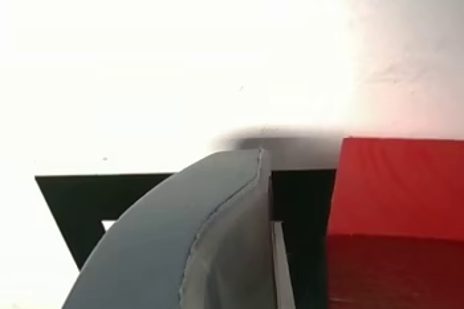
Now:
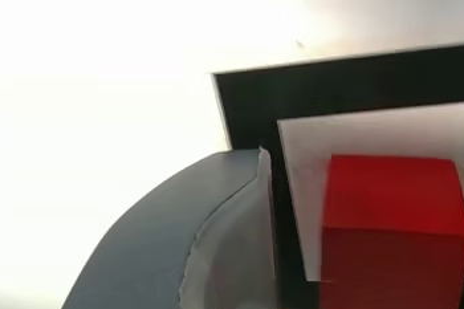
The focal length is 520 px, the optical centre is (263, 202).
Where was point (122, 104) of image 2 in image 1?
out of view
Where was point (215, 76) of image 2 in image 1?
[36, 178]
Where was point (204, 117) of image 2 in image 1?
[34, 211]
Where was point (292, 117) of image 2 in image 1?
[112, 218]
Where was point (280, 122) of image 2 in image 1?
[102, 222]
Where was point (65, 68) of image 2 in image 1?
out of view
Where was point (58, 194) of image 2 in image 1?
out of view
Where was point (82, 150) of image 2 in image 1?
out of view
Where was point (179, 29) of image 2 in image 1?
out of view
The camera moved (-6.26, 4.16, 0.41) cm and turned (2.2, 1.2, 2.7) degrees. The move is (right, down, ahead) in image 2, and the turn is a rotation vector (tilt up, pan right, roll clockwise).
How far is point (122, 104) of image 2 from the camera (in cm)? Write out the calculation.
Same point in image 1: out of view, so can't triangulate
Depth: about 17.3 cm
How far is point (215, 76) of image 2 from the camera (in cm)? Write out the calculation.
Same point in image 1: (36, 178)
Lens distortion: small
Without the rotation = (36, 178) rotated by (-2.2, -1.2, -2.7) degrees = (23, 209)
Shift in x = 23 - 215 = -192 px
Pixels from centre = 23 - 263 = -240 px
Depth = (focal length * move right - pixels from centre * move ahead) / shift = (520 * (-6.26) - (-240) * 0.41) / (-192) = (-3255.2 - (-98.4)) / (-192) = -3156.8 / (-192) = 16.4 cm
